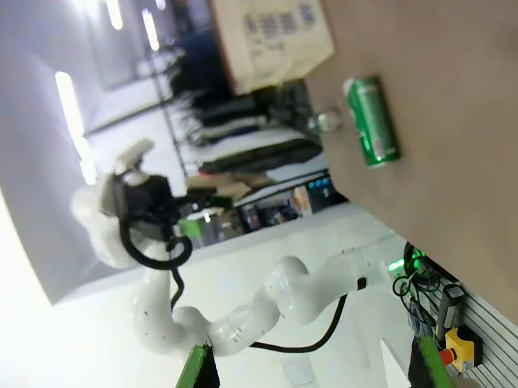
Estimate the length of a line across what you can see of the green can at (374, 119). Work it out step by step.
Actual size ≈ 5.0 cm
Edges: (356, 125), (388, 115)
Apparent size = √((388 - 356)² + (125 - 115)²) = 34 px
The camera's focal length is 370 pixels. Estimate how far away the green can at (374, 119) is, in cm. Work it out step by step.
Distance = focal length × actual size / apparent size = 370 × 5.0 / 34 = 54.4 cm
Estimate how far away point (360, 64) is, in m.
0.555
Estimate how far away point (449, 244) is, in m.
0.451
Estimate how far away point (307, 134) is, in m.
1.554
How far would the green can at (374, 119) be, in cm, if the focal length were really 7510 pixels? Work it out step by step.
Distance = focal length × actual size / apparent size = 7510 × 5.0 / 34 = 1104.4 cm
